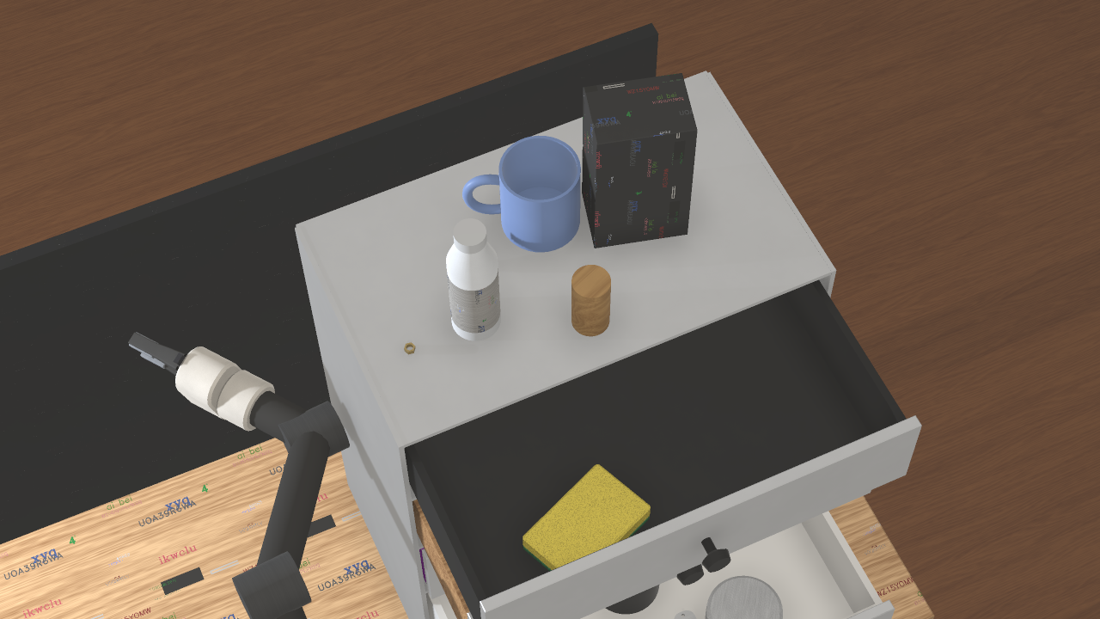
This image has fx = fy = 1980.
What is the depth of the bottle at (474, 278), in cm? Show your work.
True size ≈ 4.7 cm
Opposite edges: (447, 281), (498, 277)
Size in pixels = √((498 − 447)² + (281 − 277)²) = 51 px
Distance = focal length × true size / size in pixels = 1980 × 4.7 / 51 = 182.5 cm
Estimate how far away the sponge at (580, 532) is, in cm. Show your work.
True size ≈ 11.3 cm
Opposite edges: (546, 567), (627, 486)
Size in pixels = √((627 − 546)² + (567 − 486)²) = 115 px
Distance = focal length × true size / size in pixels = 1980 × 11.3 / 115 = 194.6 cm
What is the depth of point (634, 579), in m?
1.861
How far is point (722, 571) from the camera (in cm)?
226.6
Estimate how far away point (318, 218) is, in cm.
198.0
